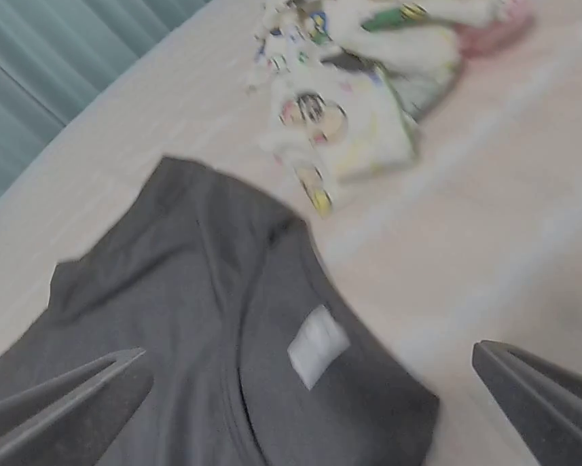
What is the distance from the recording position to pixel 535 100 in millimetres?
178

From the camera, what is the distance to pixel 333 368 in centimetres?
16.7

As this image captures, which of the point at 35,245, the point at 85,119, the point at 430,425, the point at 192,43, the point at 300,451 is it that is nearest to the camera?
the point at 430,425

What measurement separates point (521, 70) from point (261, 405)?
0.852 ft

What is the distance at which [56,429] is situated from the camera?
0.190 ft

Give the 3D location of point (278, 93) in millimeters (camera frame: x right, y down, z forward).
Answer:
(-12, -125, 301)

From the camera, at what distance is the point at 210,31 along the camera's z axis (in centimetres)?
68.3

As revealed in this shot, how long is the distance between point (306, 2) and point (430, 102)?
0.151 meters

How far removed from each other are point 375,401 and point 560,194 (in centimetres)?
13.2

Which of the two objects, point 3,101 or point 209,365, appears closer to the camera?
point 209,365

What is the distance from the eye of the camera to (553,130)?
163 mm

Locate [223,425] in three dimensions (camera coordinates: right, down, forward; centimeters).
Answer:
(-3.6, 10.3, 17.9)

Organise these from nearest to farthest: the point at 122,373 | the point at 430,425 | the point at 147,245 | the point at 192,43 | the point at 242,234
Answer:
the point at 122,373, the point at 430,425, the point at 242,234, the point at 147,245, the point at 192,43

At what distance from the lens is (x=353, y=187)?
22.1cm

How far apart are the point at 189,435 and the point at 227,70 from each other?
446mm

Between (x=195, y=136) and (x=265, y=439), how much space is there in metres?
0.328

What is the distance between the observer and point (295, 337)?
186 millimetres

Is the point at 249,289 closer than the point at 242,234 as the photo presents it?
Yes

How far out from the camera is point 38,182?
0.816m

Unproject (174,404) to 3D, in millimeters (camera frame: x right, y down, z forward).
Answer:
(-71, 106, 204)

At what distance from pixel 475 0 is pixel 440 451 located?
0.250 meters

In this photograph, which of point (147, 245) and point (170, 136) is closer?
point (147, 245)

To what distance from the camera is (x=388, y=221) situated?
19.7 centimetres
